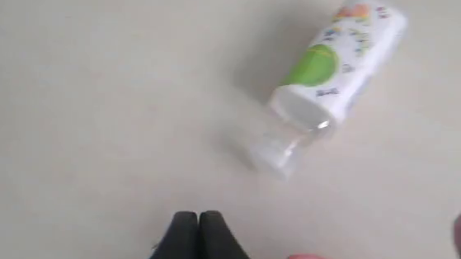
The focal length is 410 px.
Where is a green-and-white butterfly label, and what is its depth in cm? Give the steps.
Position in the image: (348, 51)
Edge pixels: (320, 33), (374, 72)
Apparent size = √((374 - 320)² + (72 - 33)²) = 67 px
Actual size ≈ 5.6 cm
Depth = focal length × actual size / apparent size = 410 × 5.6 / 67 = 34.3 cm
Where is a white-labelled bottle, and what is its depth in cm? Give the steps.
Position in the image: (311, 103)
Edge pixels: (262, 167), (386, 4)
Apparent size = √((386 - 262)² + (167 - 4)²) = 205 px
Actual size ≈ 17.6 cm
Depth = focal length × actual size / apparent size = 410 × 17.6 / 205 = 35.2 cm
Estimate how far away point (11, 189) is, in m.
0.400
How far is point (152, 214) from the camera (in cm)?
37.3
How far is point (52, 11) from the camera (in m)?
0.481
